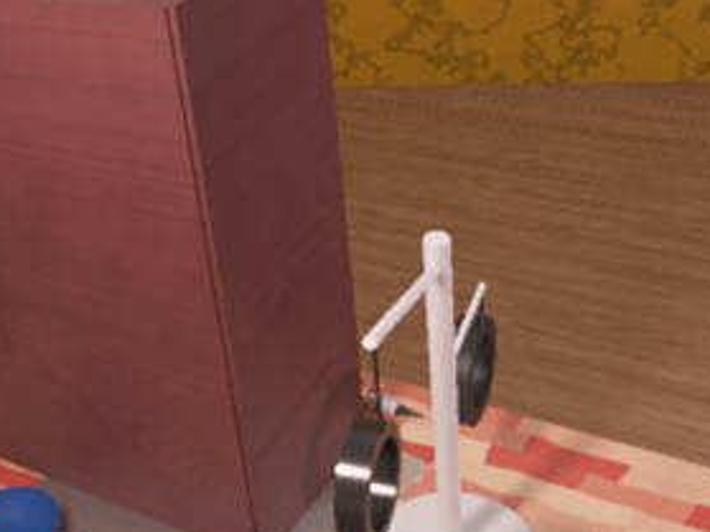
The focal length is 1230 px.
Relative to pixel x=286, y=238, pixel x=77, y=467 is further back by 18 cm.
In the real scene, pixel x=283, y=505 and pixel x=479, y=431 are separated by 25 cm, point to point.
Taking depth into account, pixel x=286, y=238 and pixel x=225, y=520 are 30 cm apart.
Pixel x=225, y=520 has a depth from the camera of 122 cm.
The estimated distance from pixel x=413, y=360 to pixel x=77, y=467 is 135 cm.
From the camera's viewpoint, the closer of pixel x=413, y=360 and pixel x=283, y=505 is pixel x=283, y=505.
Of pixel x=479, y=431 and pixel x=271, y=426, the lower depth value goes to pixel x=271, y=426.
